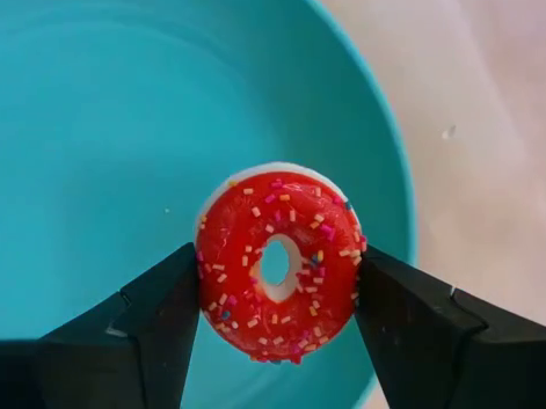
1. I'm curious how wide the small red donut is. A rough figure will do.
39 millimetres
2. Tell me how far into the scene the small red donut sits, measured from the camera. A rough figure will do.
89 millimetres
